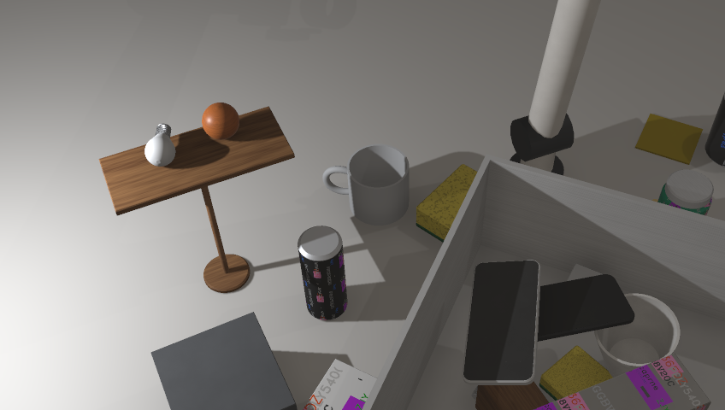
Query: what is distance of the ball at (221,120) to the camera
Answer in inches. Roughly is fine.
Result: 38 inches
Query: How far apart, point to point, are the ball at (221,120) and the can at (323,272) (inches)? Roughly is fine.
Result: 8 inches
Query: Length of the straight line joining the spot at pixel (49,174) and the bulb at (161,147) (inches)? Roughly is fine.
Result: 17 inches
Query: Any idea how far the spot at pixel (524,243) is from the mug at (374,173) (inches)? Roughly is fine.
Result: 10 inches
Query: Of the mug at (374,173) and the bulb at (161,147), which has the smaller depth?
Result: The bulb
Query: Depth order question: does the spot at pixel (527,4) come after the spot at pixel (572,267) going away from the camera? Yes or no?
Result: Yes
Query: In terms of depth, which comes first from the camera: the spot at pixel (172,407) or the spot at pixel (49,174)?
Result: The spot at pixel (172,407)
